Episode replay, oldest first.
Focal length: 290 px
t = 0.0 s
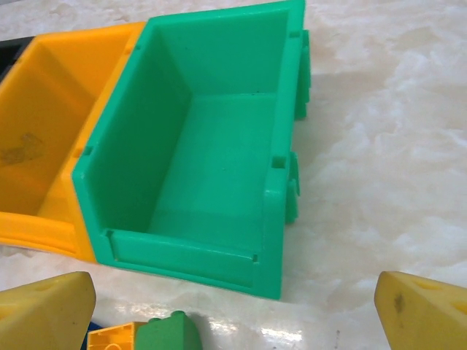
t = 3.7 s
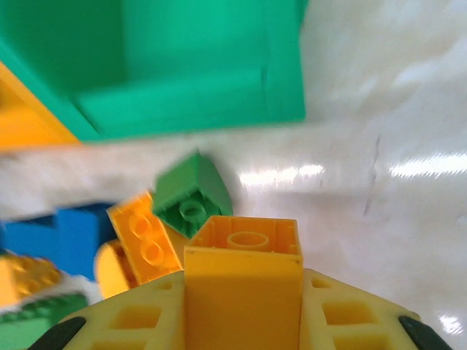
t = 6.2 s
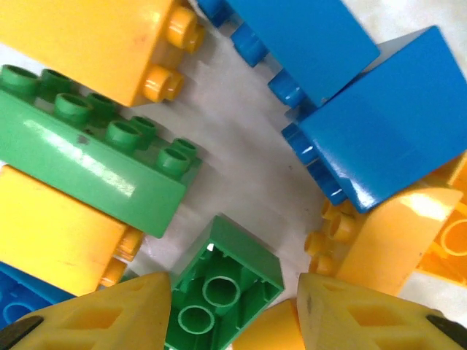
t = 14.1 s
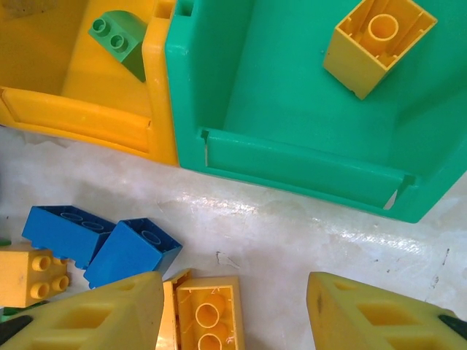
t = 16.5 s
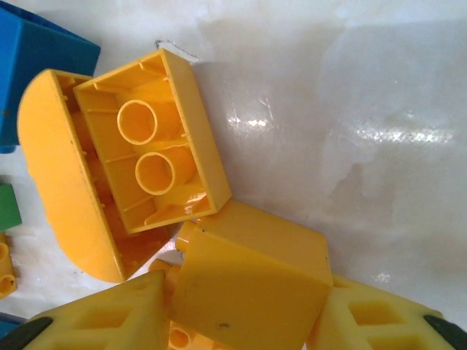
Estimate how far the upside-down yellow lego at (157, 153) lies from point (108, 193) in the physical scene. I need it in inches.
About 0.8 inches.
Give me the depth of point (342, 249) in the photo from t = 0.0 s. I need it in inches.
About 7.2 inches.
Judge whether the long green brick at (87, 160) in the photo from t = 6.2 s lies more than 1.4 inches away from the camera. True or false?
True.
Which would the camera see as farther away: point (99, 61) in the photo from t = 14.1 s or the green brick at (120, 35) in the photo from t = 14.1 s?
Point (99, 61) in the photo from t = 14.1 s.
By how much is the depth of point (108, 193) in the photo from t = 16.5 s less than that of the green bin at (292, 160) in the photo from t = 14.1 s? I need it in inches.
1.8 inches.
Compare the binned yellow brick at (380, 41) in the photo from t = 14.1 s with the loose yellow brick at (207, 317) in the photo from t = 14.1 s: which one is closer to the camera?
The binned yellow brick.
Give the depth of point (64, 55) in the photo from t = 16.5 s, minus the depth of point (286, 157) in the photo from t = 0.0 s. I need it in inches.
-1.7 inches.
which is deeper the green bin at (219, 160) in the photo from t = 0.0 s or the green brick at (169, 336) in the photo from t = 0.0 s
The green bin.
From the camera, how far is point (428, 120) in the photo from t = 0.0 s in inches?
About 8.2 inches.
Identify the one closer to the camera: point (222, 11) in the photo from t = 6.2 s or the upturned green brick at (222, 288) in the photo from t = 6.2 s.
Point (222, 11) in the photo from t = 6.2 s.
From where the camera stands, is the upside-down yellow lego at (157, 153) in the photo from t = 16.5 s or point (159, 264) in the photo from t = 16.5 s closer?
The upside-down yellow lego at (157, 153) in the photo from t = 16.5 s.
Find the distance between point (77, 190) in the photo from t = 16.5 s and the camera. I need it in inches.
About 3.2 inches.
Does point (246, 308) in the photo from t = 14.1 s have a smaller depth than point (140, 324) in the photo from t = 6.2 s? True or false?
False.
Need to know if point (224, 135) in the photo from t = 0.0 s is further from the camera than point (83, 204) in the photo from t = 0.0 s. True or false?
True.
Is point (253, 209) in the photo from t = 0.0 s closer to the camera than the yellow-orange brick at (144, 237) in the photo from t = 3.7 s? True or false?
False.
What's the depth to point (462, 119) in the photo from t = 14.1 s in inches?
About 4.0 inches.
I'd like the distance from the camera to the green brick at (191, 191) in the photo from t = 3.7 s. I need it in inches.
About 5.8 inches.
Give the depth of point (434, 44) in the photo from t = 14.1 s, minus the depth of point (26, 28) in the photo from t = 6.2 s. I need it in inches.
2.7 inches.
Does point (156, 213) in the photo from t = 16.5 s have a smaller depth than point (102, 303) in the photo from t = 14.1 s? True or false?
False.
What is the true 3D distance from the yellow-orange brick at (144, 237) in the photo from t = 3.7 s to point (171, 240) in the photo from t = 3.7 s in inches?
About 0.7 inches.
